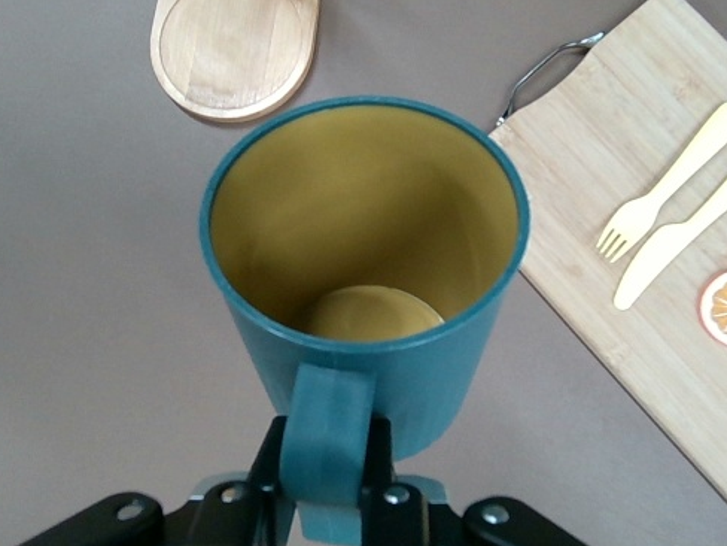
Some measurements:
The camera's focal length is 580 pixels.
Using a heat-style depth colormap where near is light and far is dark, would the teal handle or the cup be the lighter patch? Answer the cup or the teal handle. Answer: the teal handle
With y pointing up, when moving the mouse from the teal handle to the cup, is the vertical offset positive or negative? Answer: positive
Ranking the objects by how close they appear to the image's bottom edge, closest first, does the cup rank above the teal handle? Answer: no
